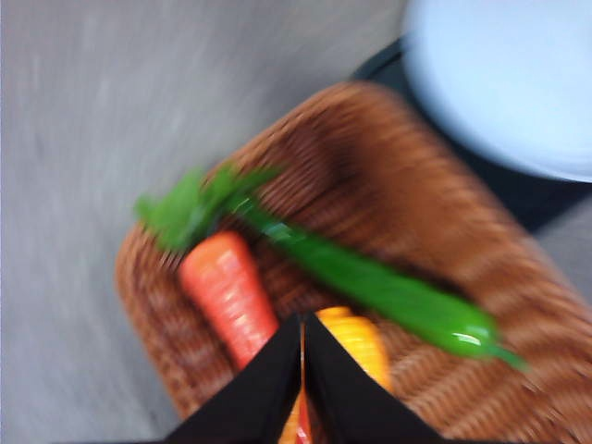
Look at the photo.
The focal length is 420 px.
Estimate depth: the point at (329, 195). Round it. The point at (329, 195) appears at a camera distance of 30 cm.
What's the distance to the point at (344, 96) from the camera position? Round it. Measured from the camera, the point at (344, 96) is 25 cm away.
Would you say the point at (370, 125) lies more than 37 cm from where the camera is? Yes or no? no
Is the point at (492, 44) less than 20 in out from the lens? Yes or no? yes
